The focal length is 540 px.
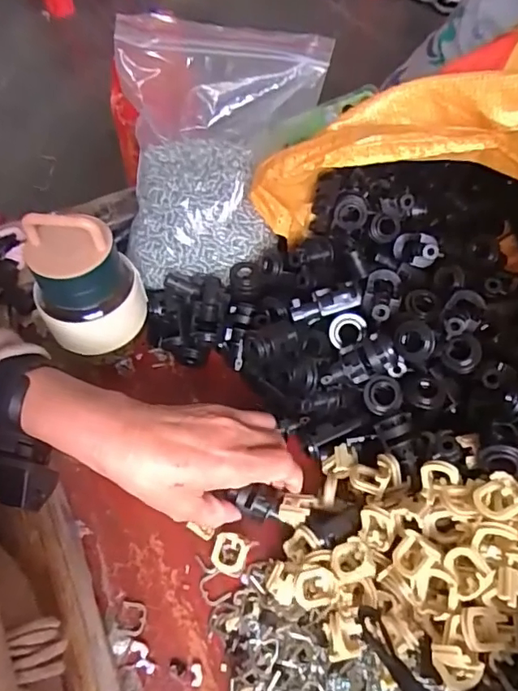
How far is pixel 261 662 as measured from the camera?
32.8 cm

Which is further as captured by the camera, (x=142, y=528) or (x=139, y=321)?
(x=139, y=321)

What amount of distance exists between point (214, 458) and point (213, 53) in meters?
0.296

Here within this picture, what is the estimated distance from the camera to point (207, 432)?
0.322 meters

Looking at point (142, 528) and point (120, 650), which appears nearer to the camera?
point (120, 650)

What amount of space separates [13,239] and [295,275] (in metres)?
0.273

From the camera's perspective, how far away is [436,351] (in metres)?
0.379

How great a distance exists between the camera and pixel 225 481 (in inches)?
12.52

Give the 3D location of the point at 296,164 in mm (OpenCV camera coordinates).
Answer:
(25, -123, 368)

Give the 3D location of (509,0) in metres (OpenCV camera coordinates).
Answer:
(0.409, -0.566, 0.891)

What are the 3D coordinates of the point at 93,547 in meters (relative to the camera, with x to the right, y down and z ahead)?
(-0.114, 0.138, 0.370)

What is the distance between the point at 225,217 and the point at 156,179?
0.210ft

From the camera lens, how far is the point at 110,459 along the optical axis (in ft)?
1.023

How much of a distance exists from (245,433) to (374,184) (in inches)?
9.72

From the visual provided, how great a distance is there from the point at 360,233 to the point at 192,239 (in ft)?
0.495

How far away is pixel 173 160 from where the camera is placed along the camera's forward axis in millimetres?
442

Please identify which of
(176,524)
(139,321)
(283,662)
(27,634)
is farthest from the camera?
(139,321)

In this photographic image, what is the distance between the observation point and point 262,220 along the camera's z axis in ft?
1.429

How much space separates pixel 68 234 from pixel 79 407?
0.128m

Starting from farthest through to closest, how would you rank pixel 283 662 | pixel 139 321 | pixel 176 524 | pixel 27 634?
pixel 139 321
pixel 176 524
pixel 283 662
pixel 27 634

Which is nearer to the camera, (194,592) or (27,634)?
(27,634)

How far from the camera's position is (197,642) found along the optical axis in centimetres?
33.9

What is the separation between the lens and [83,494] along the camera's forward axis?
1.282ft
